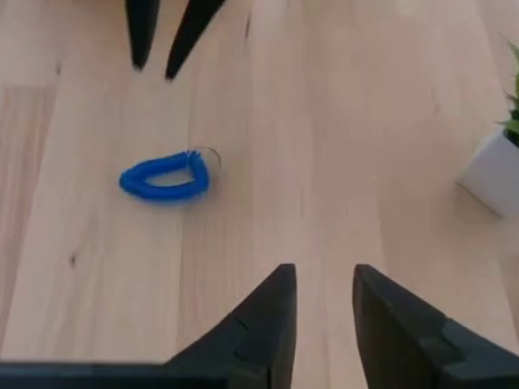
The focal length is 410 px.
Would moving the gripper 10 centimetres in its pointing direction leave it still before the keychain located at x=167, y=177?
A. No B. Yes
B
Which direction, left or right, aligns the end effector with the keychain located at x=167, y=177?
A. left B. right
A
